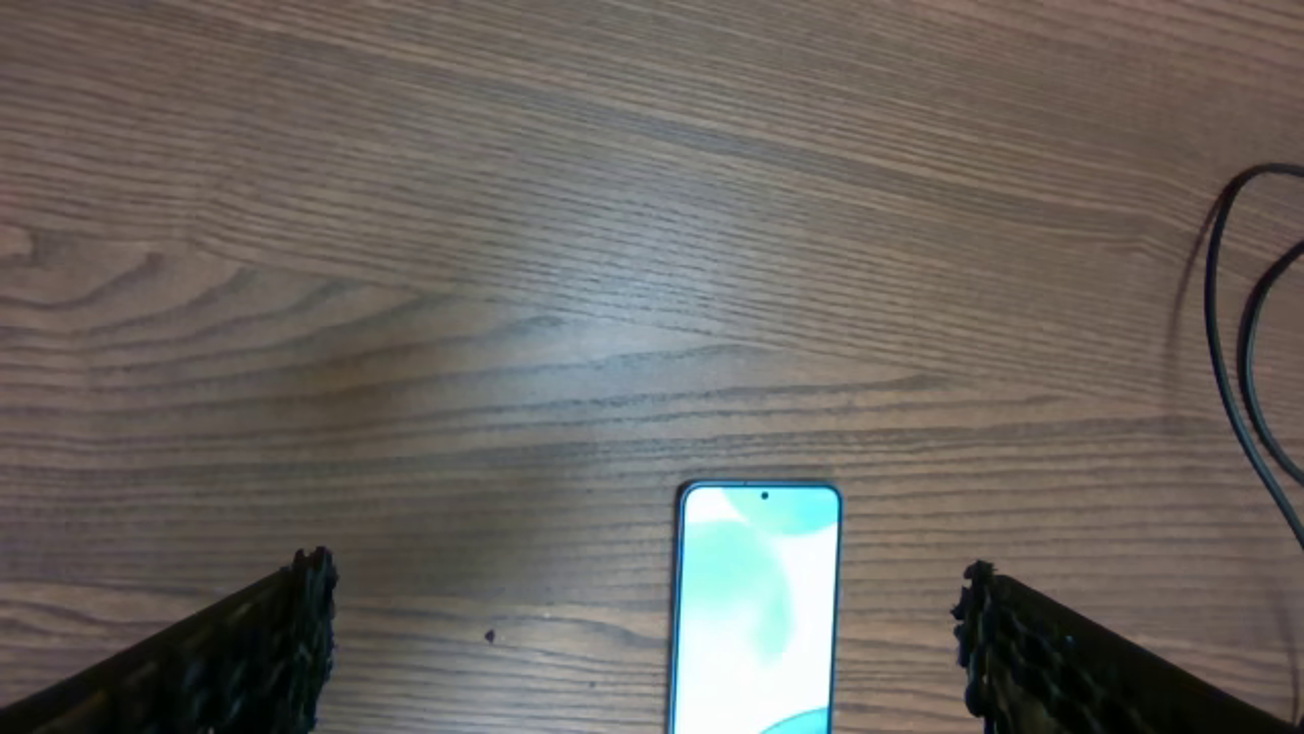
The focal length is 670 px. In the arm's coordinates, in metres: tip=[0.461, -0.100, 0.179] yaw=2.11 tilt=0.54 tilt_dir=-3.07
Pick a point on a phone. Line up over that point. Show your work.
Phone: pixel (758, 527)
Spot straight below the gripper: (536, 457)
Error right in the image ≈ 0.095 m
Error up in the image ≈ -0.031 m
Image right, in the arm's axes = (cos(yaw), sin(yaw)) = (cos(2.11), sin(2.11)) = (-0.513, 0.858)
Image up, in the arm's axes = (-sin(yaw), cos(yaw)) = (-0.858, -0.513)
Move = error right · image right + error up · image up = 0.095 · (-0.513, 0.858) + (-0.031) · (-0.858, -0.513) = (-0.022, 0.097) m
Goal = tip + move = (0.461, -0.100) + (-0.022, 0.097) = (0.439, -0.003) m
Length of the move = √((-0.022)² + 0.097²) = 0.099 m
Lined up to begin with (within 0.02 m)? 0.099 ≥ 0.02, so no
